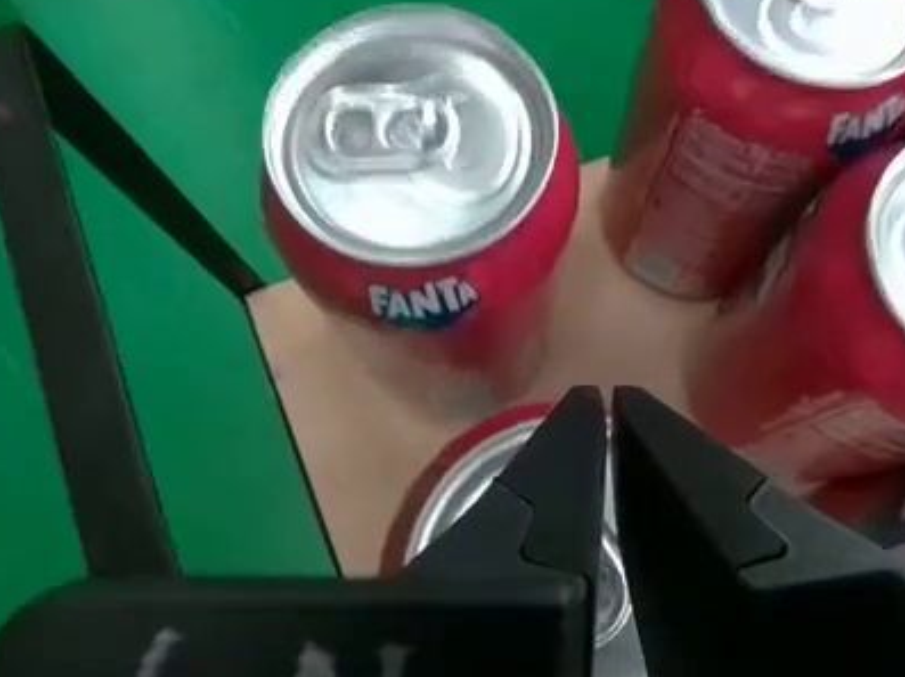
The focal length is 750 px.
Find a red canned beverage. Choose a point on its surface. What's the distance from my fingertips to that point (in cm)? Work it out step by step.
Where the fingertips would meet: at (620, 424), depth ≈ 10.9 cm
Red canned beverage: at (805, 3), depth ≈ 15.2 cm
Forward = object depth − fingertip depth = 15.2 − 10.9 = 4.3 cm
Right of the fingertips ≈ 4.3 cm
Down from the fingertips ≈ -7.9 cm
Straight-line distance = √(forward² + right² + down²) = √(4.3² + 4.3² + (-7.9)²) = 10.0 cm
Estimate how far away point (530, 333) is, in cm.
18.3
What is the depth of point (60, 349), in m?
0.108
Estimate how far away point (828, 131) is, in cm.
15.4
